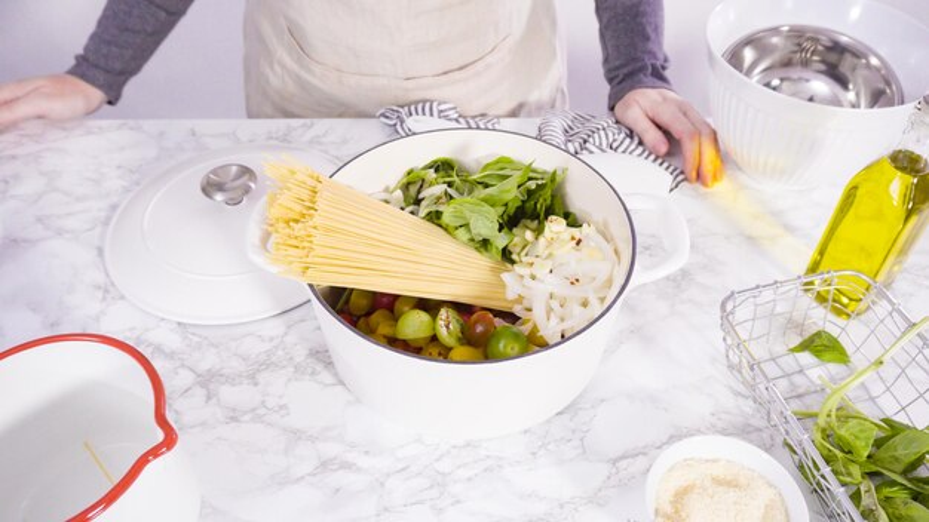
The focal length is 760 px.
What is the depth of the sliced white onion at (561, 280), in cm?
68.2
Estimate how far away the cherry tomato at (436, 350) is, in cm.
66.2
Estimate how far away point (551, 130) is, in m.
0.97
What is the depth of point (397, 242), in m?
0.66
